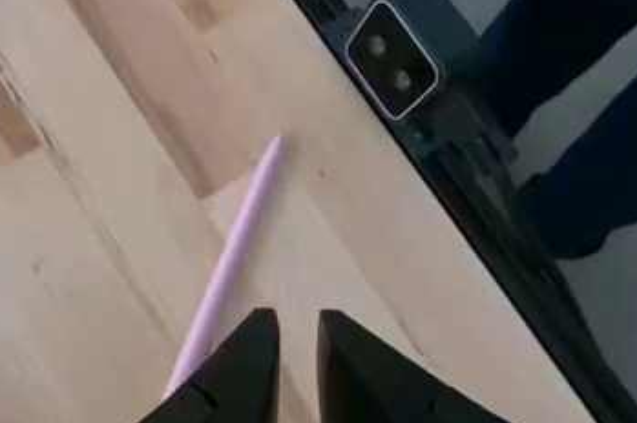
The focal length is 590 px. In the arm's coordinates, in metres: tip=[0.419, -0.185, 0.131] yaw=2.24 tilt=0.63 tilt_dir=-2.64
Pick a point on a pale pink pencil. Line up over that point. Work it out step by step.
Pale pink pencil: at (218, 292)
Going straight down, the gripper lands at: (237, 372)
Offset right in the picture ≈ -0.008 m
Offset up in the picture ≈ 0.033 m
Picture right, in the arm's axes = (cos(yaw), sin(yaw)) = (cos(2.24), sin(2.24)) = (-0.620, 0.784)
Picture up, in the arm's axes = (-sin(yaw), cos(yaw)) = (-0.784, -0.620)
Move = offset right × picture right + offset up × picture up = -0.008 × (-0.620, 0.784) + 0.033 × (-0.784, -0.620) = (-0.021, -0.027) m
New position = tip + move = (0.419, -0.185) + (-0.021, -0.027) = (0.398, -0.212) m
Distance to move = √((-0.021)² + (-0.027)²) = 0.034 m
Lined up before moving (within 0.02 m)? 0.034 ≥ 0.02, so no
